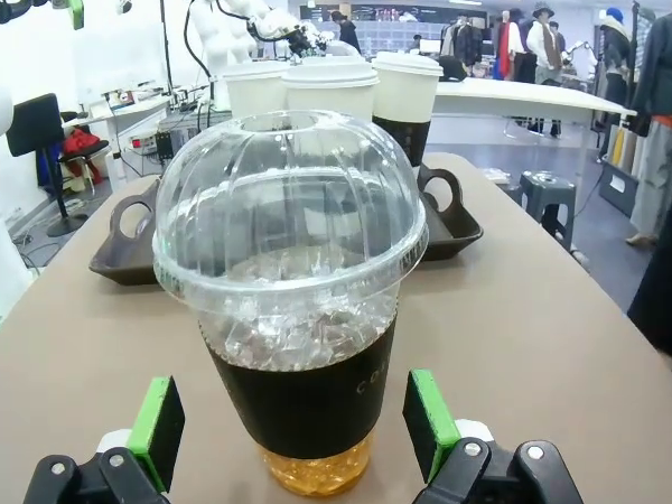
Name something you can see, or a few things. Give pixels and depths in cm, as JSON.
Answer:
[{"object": "cup", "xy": [292, 302], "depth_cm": 10.0}]

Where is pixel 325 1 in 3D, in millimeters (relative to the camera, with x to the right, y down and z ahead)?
(-146, -3460, 4873)

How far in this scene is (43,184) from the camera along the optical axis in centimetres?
288.9

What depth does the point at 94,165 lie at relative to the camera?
350.5 cm

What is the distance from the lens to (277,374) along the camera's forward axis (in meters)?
0.12

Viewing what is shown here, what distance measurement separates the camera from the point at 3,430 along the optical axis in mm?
202

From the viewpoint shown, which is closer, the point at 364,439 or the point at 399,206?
the point at 399,206

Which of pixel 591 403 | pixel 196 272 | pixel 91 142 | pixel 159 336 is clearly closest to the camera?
pixel 196 272

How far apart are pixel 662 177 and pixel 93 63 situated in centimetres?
322.6

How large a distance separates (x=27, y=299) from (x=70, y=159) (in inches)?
139.39

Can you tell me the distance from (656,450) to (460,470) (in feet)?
0.68

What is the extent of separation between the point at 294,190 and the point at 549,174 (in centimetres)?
227.6

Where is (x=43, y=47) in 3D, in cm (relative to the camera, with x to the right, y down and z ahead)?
(-217.5, -152.8, 216.9)

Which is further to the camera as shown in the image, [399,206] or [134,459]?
[399,206]

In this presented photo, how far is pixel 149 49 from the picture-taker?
193.3 centimetres

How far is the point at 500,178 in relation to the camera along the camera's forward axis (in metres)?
1.85

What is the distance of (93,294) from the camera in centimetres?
35.4

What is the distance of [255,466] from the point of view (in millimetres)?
201
